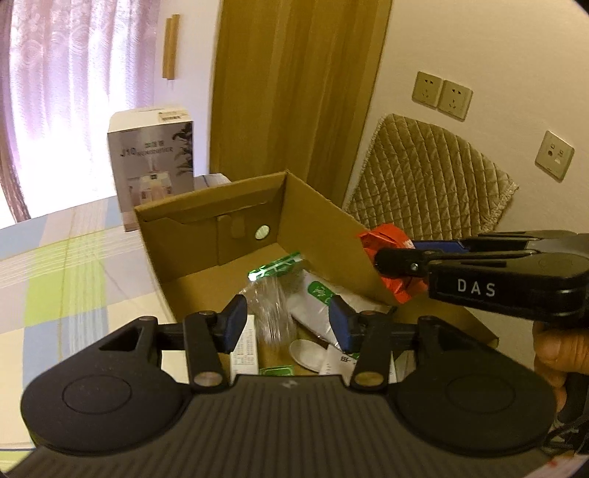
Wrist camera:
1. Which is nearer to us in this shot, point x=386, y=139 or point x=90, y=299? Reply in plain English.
Of point x=386, y=139 and point x=90, y=299, the shallower in depth is point x=90, y=299.
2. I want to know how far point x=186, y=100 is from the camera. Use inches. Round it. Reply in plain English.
Point x=186, y=100 is at a depth of 25 in.
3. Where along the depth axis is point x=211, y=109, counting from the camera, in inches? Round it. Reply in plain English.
The range from the camera to point x=211, y=109 is 20 in.
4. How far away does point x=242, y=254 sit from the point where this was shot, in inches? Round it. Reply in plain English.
In camera coordinates, point x=242, y=254 has a depth of 16 in.
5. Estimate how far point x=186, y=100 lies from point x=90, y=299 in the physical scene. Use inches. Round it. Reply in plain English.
The distance from point x=90, y=299 to point x=186, y=100 is 22 in.
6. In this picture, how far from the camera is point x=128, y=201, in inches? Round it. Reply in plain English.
Point x=128, y=201 appears at a camera distance of 15 in.
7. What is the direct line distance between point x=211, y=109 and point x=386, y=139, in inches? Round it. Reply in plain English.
In the real scene, point x=211, y=109 and point x=386, y=139 are separated by 18 in, point to point.
